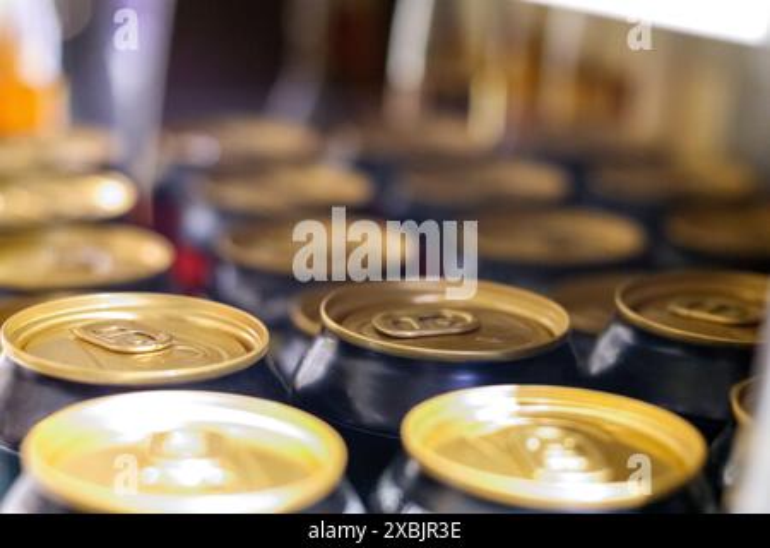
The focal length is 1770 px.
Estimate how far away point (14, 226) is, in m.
0.491
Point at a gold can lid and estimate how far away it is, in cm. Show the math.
Position in the image: (183, 456)
Endpoints: (23, 452), (344, 459)
Apparent size = sqrt((344 - 23)^2 + (459 - 452)^2) = 321 px
Real size ≈ 5.6 cm
Distance from the camera = focal length * real size / apparent size = 1770 * 5.6 / 321 = 30.9 cm
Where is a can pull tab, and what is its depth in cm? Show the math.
Position in the image: (425, 322)
Endpoints: (373, 324), (478, 321)
Apparent size = sqrt((478 - 373)^2 + (324 - 321)^2) = 105 px
Real size ≈ 2.2 cm
Distance from the camera = focal length * real size / apparent size = 1770 * 2.2 / 105 = 37.1 cm
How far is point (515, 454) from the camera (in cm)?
32.1
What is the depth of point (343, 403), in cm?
34.8
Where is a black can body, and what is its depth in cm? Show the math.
Position in the image: (454, 500)
Endpoints: (375, 494), (710, 504)
Apparent size = sqrt((710 - 375)^2 + (504 - 494)^2) = 335 px
Real size ≈ 5.8 cm
Distance from the camera = focal length * real size / apparent size = 1770 * 5.8 / 335 = 30.6 cm
